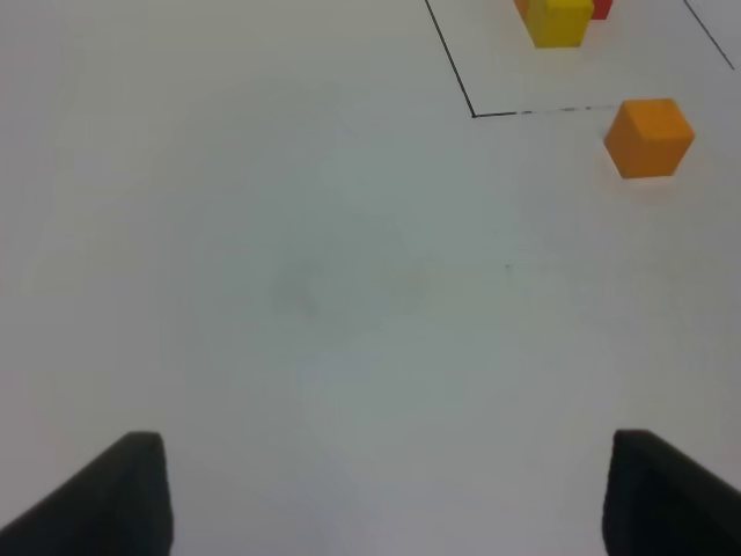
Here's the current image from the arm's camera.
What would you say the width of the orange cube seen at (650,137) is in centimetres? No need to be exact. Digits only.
6
